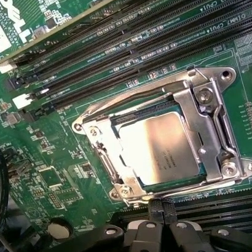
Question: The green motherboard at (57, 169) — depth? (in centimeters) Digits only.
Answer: 18

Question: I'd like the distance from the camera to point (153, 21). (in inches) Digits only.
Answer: 5

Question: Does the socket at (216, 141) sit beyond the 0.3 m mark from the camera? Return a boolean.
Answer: False

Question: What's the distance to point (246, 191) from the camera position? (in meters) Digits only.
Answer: 0.14

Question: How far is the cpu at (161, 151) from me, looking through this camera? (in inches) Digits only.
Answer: 5

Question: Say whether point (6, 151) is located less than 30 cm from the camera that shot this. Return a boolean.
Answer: True

